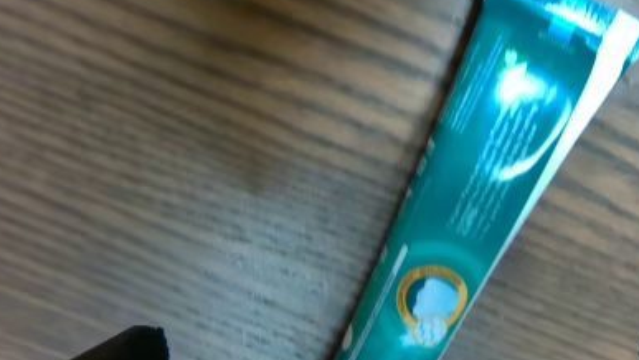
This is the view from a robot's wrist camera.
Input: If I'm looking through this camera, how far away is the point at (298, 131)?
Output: 0.120 metres
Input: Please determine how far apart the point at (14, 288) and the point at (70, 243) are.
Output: 0.021 metres
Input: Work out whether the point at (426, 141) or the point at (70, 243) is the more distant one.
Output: The point at (70, 243)
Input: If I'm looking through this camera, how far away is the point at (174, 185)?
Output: 0.129 metres
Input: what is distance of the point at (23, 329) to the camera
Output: 0.149 metres
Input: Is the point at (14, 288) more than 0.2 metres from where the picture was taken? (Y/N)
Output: N
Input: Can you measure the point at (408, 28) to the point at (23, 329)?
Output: 0.122 metres
